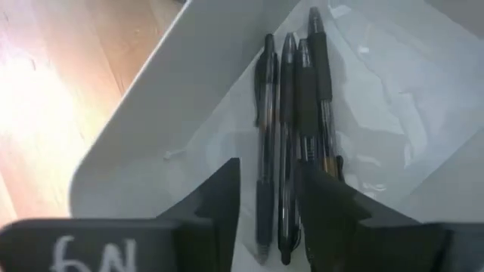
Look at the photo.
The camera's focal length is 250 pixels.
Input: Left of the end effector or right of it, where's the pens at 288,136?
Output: right
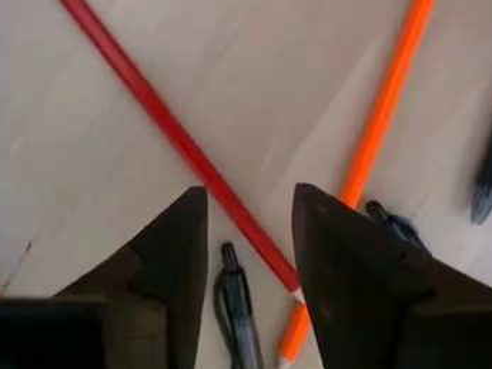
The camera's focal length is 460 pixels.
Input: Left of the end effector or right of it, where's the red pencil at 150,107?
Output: left
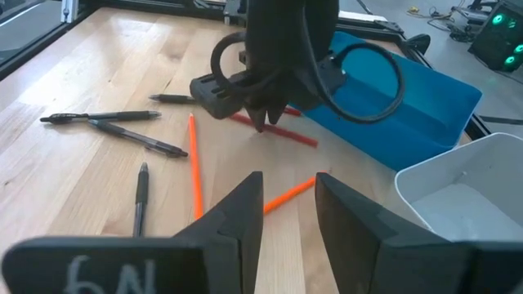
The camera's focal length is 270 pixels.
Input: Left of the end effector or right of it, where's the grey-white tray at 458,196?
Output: right
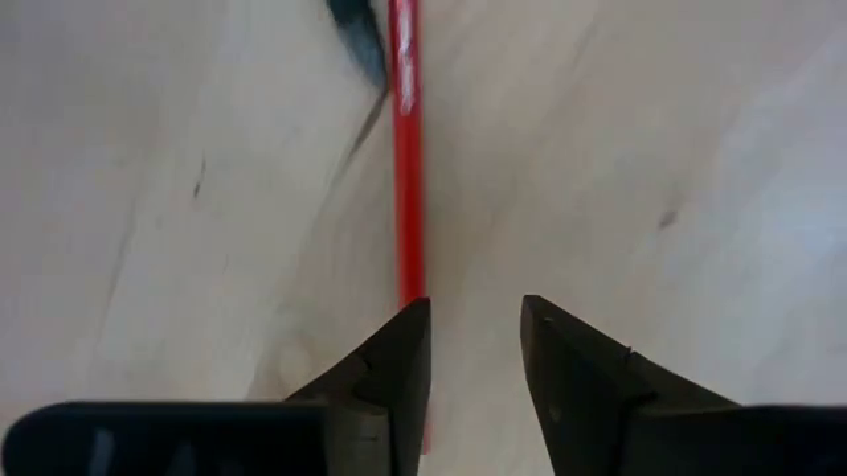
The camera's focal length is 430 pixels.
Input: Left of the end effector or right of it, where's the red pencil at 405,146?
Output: left
